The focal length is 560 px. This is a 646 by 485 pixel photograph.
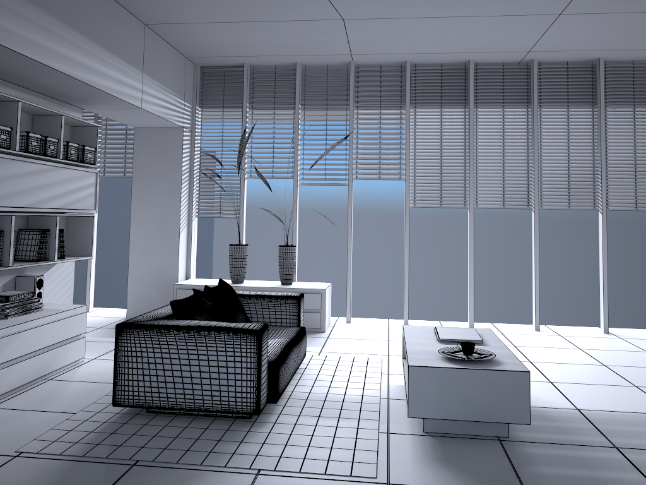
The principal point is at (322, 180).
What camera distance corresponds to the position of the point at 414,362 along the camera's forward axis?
124 inches

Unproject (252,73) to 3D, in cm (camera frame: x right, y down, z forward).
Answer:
(-89, -136, 707)

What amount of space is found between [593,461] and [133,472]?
224 centimetres

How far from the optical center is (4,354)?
139 inches

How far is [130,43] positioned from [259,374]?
341 cm

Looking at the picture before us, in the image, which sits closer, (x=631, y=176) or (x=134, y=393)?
(x=134, y=393)

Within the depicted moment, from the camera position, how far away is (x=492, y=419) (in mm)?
2996

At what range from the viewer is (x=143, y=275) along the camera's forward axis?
643 centimetres

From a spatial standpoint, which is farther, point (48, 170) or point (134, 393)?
point (48, 170)

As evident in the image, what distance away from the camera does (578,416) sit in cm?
343

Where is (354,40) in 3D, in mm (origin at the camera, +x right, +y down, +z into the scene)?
(328, -1466, 5833)

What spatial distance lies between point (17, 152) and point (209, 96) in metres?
3.04

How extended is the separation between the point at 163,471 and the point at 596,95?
5.90m

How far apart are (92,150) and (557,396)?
4.32m

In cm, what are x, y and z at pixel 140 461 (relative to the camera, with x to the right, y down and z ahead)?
(-88, 136, 269)

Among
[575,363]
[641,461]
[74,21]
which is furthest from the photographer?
[575,363]

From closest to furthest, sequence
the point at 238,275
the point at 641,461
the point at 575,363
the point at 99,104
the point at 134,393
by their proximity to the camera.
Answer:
1. the point at 641,461
2. the point at 134,393
3. the point at 575,363
4. the point at 99,104
5. the point at 238,275

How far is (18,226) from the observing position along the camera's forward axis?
14.8ft

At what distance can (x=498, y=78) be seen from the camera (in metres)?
6.70

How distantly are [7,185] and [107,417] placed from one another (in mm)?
1812

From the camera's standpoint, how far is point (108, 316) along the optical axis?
651 centimetres

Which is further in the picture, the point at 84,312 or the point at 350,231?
the point at 350,231

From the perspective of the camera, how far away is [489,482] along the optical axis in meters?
2.54
